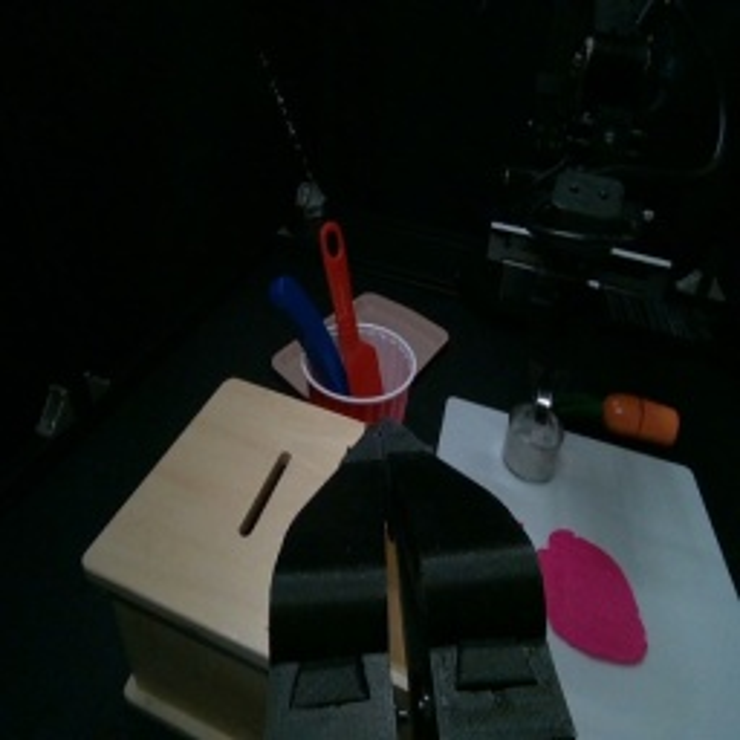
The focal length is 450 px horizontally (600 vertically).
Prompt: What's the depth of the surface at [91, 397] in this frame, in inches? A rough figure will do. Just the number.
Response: 19

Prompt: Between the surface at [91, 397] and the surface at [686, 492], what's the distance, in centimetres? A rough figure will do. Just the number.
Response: 61

